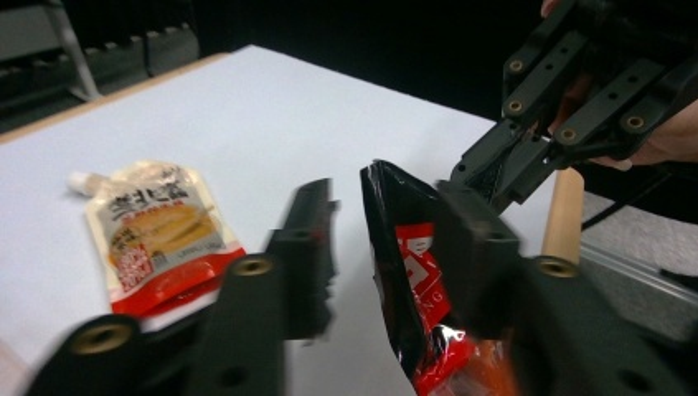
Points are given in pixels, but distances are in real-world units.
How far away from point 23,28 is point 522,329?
1906 millimetres

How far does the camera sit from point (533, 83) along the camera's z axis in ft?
0.51

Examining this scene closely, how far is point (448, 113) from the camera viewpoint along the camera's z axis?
1.619 ft

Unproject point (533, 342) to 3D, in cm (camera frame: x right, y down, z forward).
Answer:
(3.4, 2.6, 6.5)

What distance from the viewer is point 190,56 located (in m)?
2.05

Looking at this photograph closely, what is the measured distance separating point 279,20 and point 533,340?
1.46 meters

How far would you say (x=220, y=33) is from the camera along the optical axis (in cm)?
141.5

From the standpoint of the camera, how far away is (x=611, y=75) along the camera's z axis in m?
0.16

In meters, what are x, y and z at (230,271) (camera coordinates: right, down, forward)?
(-0.023, 0.015, 0.071)

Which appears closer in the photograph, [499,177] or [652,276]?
[499,177]

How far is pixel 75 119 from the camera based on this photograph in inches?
15.71

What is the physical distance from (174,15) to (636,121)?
269.9 cm

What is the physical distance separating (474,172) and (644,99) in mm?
69

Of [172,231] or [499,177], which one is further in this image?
[172,231]

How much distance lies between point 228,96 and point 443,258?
44.6cm

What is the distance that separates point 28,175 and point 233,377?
395 millimetres

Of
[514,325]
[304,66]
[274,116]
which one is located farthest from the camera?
[304,66]

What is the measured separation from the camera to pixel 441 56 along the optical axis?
41.19 inches

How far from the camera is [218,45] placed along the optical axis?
1.45 m

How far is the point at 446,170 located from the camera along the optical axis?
1.286ft

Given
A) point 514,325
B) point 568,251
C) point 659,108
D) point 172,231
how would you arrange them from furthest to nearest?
point 568,251 → point 172,231 → point 659,108 → point 514,325

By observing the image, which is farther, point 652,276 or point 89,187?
point 652,276

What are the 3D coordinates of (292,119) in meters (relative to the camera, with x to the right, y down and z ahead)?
(-0.069, -0.097, 0.442)
